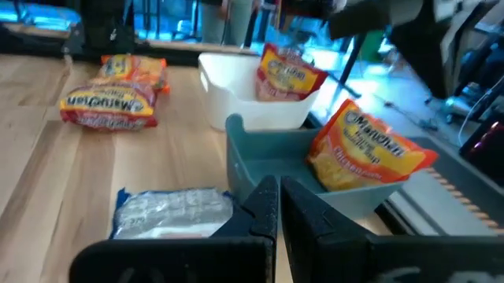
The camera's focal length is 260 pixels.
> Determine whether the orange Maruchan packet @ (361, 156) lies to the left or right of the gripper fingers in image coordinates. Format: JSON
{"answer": "right"}
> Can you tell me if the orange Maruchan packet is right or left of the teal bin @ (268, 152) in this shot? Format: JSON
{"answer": "right"}
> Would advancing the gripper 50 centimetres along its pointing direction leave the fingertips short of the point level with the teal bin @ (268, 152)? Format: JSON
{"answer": false}
